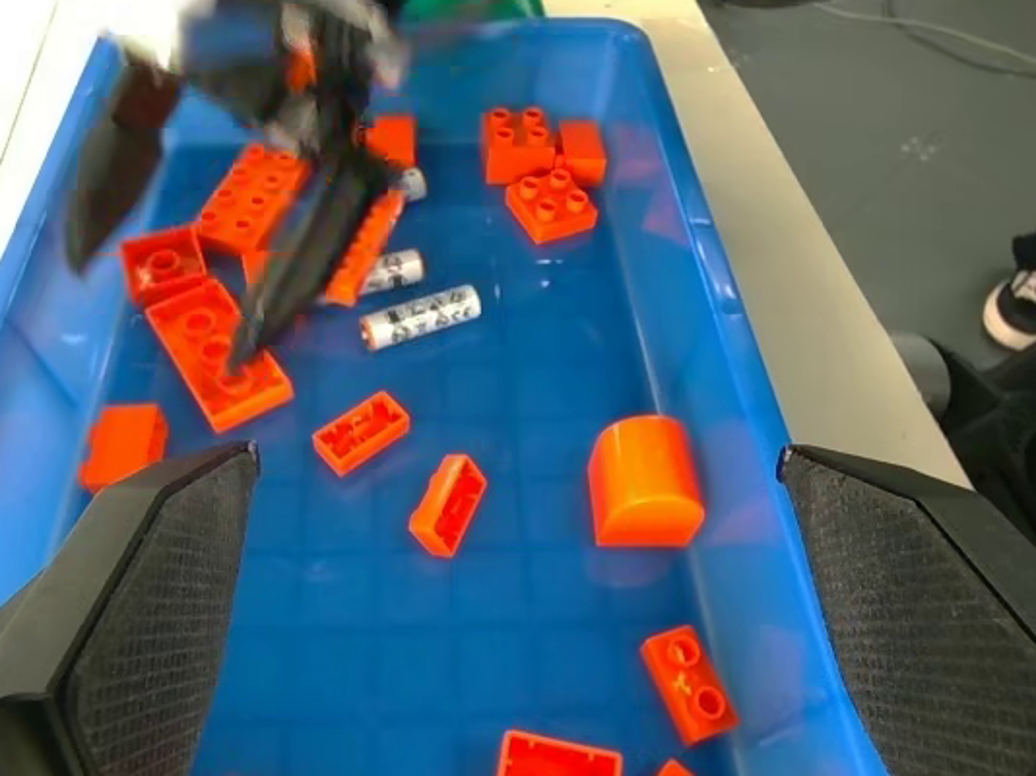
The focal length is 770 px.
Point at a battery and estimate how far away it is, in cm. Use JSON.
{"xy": [396, 324], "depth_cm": 28.0}
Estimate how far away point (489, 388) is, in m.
0.28
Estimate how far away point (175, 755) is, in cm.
7.2
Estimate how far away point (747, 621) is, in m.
0.21
